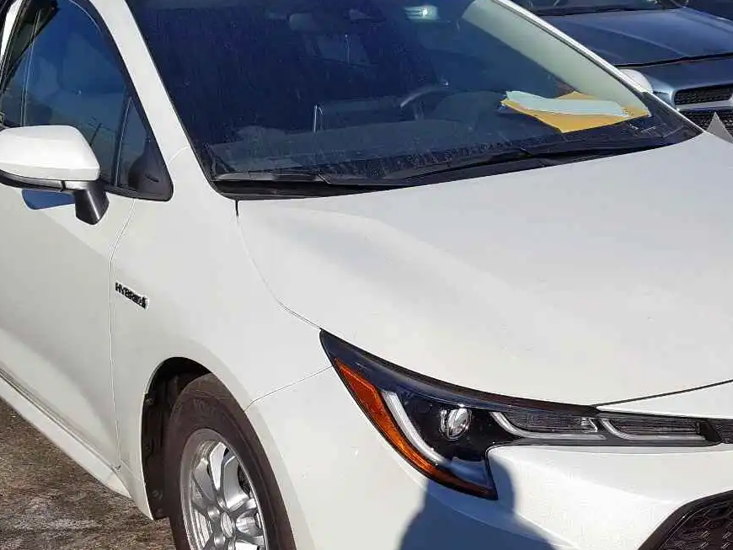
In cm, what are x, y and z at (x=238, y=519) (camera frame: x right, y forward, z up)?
(-30, 327, -57)

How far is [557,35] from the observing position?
460cm

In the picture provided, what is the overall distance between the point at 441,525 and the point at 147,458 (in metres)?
1.15

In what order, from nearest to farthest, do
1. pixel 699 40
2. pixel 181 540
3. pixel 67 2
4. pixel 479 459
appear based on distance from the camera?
pixel 479 459 → pixel 181 540 → pixel 67 2 → pixel 699 40

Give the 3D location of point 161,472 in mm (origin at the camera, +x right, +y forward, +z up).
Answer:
(-529, 3605, -512)

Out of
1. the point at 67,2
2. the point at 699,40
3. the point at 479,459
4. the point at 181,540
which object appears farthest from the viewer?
the point at 699,40

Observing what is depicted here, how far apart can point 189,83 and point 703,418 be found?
5.61 ft

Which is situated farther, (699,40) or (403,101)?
(699,40)

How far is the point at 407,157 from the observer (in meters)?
3.70

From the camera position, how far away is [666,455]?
2686mm

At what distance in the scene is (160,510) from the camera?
3.65 meters

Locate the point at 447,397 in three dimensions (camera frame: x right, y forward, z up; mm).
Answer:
(161, 2734, -243)

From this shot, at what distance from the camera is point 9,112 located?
4.40 meters

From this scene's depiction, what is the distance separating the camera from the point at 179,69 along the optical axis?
3.75m

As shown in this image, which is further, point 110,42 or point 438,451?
point 110,42

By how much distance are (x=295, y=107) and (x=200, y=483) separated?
1062 mm

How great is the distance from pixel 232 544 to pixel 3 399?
1.68 meters

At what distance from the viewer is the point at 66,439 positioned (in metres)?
4.08

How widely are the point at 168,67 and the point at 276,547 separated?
4.57ft

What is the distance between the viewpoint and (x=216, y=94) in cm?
372

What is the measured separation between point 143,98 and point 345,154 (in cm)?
54

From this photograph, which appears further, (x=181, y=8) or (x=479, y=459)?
(x=181, y=8)

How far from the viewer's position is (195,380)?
3282mm
